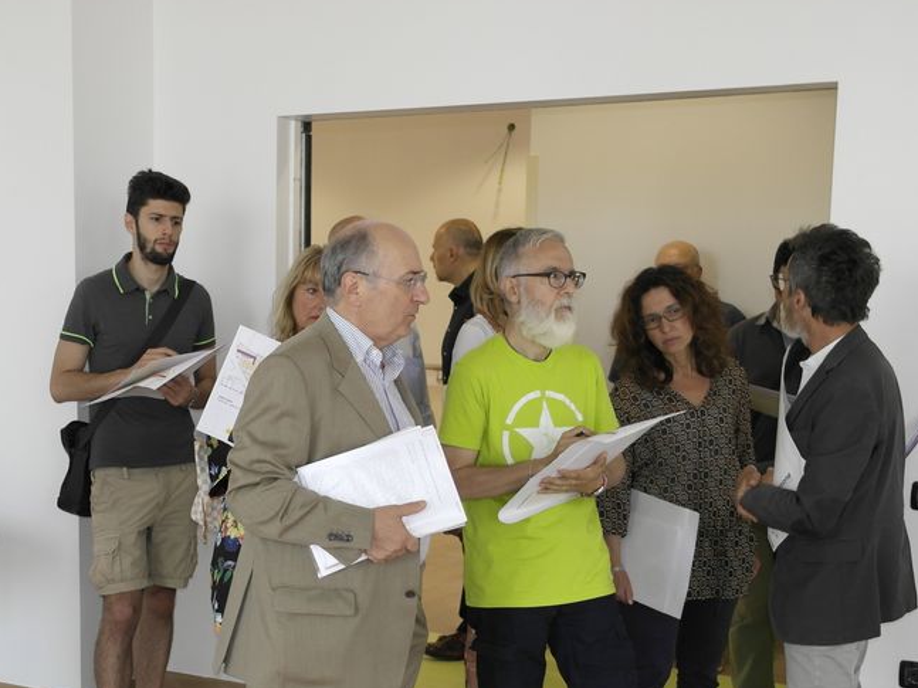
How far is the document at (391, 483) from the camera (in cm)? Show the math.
Opposite edges: (310, 545), (457, 490)
Physical size ~ 32.9 cm
Apparent size = sqrt((457 - 310)**2 + (545 - 490)**2) = 157 px
Focal length ~ 1420 px
Depth = focal length * physical size / apparent size = 1420 * 32.9 / 157 = 297.6 cm
